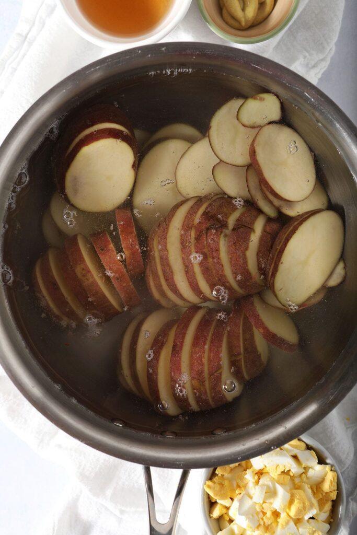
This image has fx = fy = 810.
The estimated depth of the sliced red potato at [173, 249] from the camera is 0.52 m.
